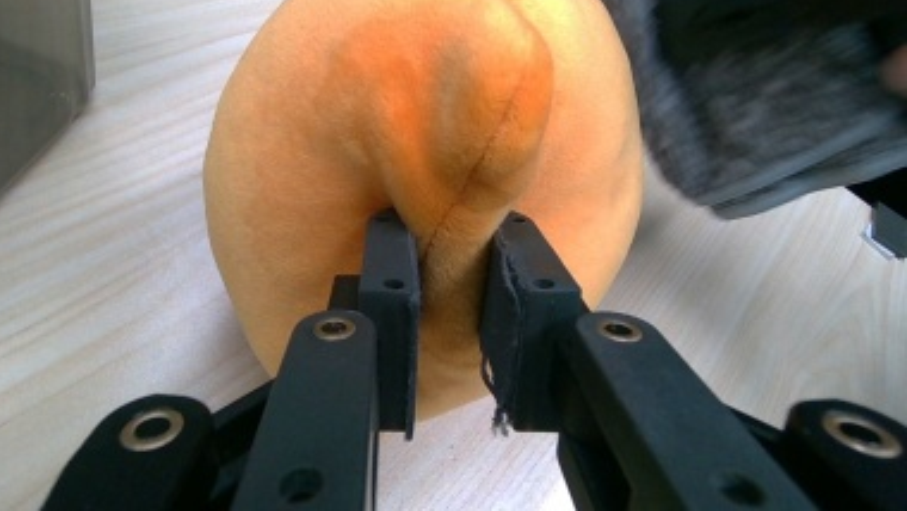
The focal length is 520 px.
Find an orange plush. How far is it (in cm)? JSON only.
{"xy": [428, 99], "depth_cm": 8.7}
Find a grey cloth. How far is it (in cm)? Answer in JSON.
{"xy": [774, 122], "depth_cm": 16.1}
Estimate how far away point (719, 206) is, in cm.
18.9
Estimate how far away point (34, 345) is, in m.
0.150
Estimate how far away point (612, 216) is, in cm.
11.8
